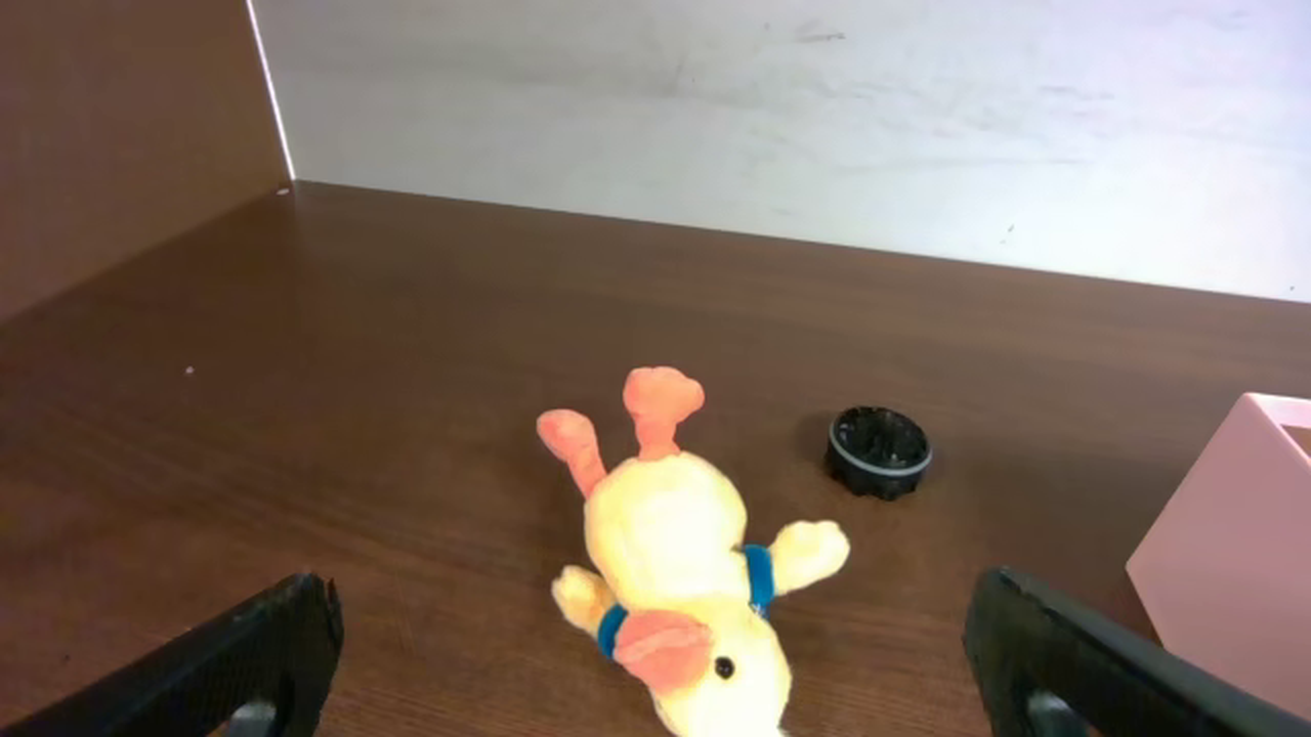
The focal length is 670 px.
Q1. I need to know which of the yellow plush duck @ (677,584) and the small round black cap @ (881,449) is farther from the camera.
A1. the small round black cap

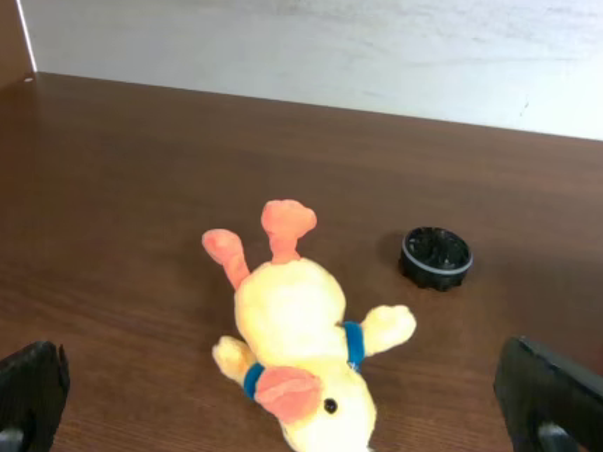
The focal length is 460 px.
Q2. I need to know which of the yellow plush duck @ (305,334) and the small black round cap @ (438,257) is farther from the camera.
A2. the small black round cap

